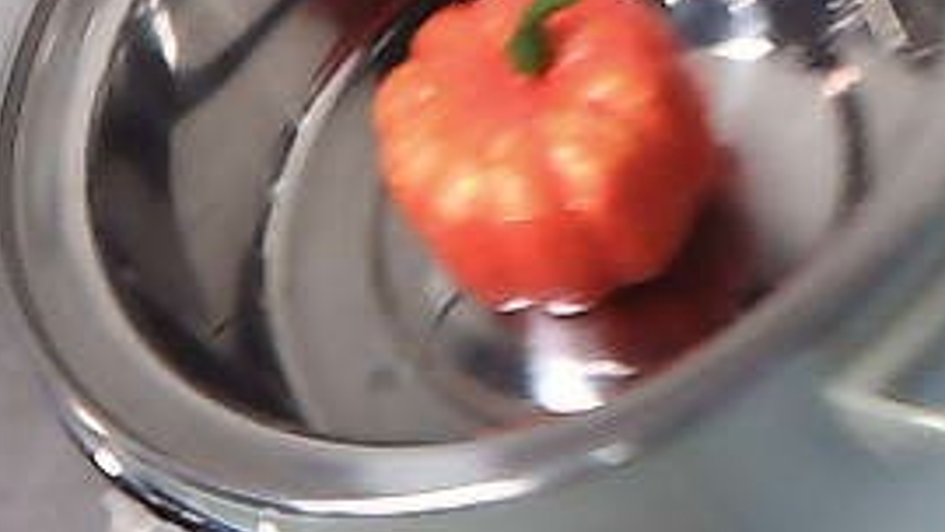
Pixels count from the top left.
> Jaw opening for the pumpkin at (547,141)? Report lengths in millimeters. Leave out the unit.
74
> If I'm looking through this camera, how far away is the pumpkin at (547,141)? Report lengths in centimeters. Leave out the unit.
34.8
